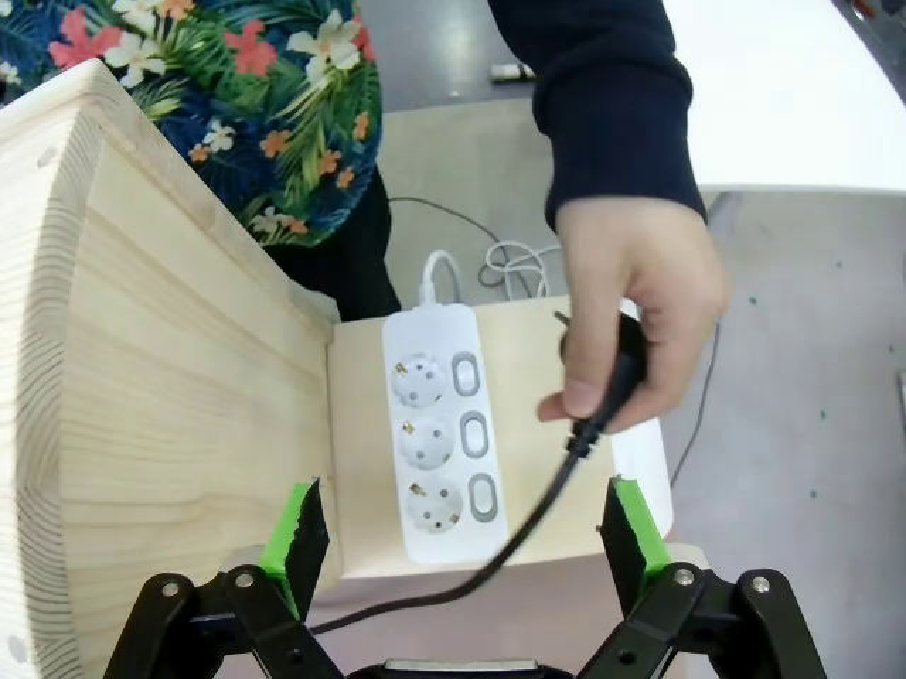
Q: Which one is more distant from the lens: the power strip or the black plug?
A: power strip
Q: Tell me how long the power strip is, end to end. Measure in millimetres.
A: 180
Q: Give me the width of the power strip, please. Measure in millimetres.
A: 67
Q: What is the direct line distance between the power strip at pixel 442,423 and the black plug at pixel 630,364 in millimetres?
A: 162
